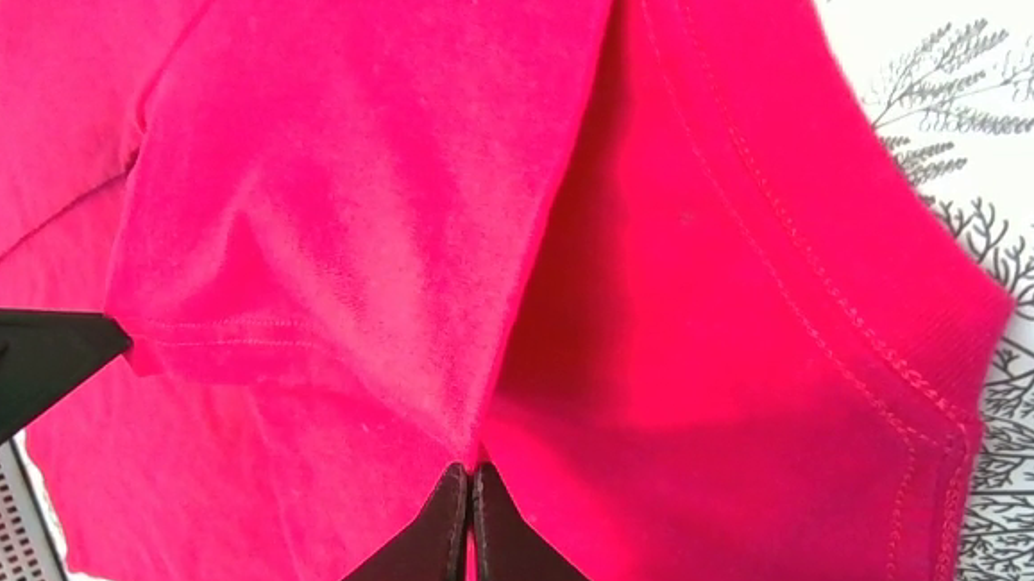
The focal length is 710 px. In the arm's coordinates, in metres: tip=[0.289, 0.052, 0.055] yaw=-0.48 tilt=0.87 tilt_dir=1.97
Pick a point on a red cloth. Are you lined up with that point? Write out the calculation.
Red cloth: pixel (305, 165)
Spot straight below the gripper: (571, 425)
Offset right in the picture ≈ -0.087 m
Offset up in the picture ≈ 0.059 m
Picture right, in the arm's axes = (cos(yaw), sin(yaw)) = (cos(-0.48), sin(-0.48)) = (0.887, -0.462)
Picture up, in the arm's axes = (-sin(yaw), cos(yaw)) = (0.462, 0.887)
Move = offset right × picture right + offset up × picture up = -0.087 × (0.887, -0.462) + 0.059 × (0.462, 0.887) = (-0.050, 0.093) m
New position = tip + move = (0.289, 0.052) + (-0.050, 0.093) = (0.239, 0.145) m
Length of the move = √((-0.050)² + 0.093²) = 0.106 m
Lined up (within 0.02 m)? 0.106 ≥ 0.02, so no
